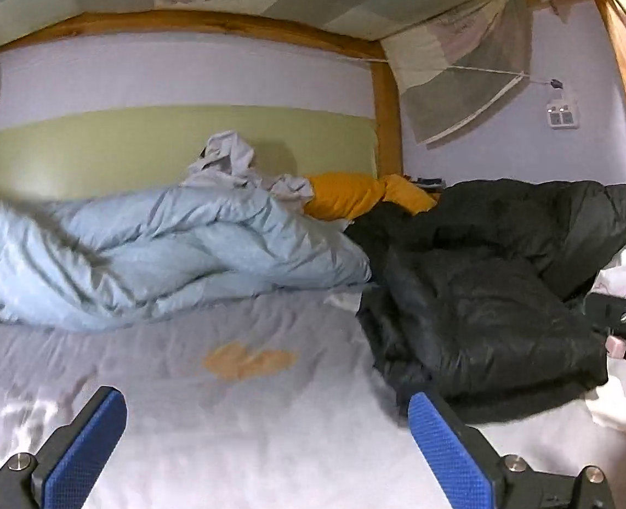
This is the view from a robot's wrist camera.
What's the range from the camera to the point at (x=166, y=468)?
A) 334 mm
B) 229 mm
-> B) 229 mm
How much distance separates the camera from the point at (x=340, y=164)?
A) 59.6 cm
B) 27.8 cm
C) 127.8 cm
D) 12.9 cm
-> C) 127.8 cm
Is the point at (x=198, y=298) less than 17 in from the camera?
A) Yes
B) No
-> B) No
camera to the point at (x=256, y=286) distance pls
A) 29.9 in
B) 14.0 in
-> A) 29.9 in
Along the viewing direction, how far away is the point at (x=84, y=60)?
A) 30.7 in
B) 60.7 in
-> A) 30.7 in
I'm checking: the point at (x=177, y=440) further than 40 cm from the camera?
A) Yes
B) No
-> B) No
